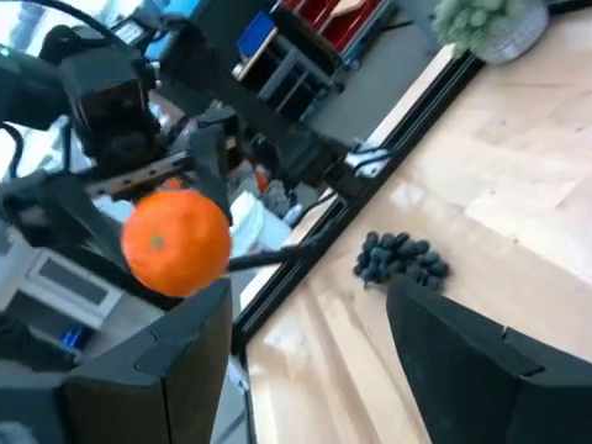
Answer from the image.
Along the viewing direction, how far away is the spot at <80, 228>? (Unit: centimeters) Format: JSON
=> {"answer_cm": 26.1}
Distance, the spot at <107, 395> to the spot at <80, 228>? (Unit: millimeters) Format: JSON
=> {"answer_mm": 254}
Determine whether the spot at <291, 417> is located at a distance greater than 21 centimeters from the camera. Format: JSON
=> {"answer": true}
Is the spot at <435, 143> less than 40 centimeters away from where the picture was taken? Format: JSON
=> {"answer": false}
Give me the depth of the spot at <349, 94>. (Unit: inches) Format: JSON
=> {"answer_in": 153.8}
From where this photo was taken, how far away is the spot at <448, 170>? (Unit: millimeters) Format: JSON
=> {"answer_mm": 568}
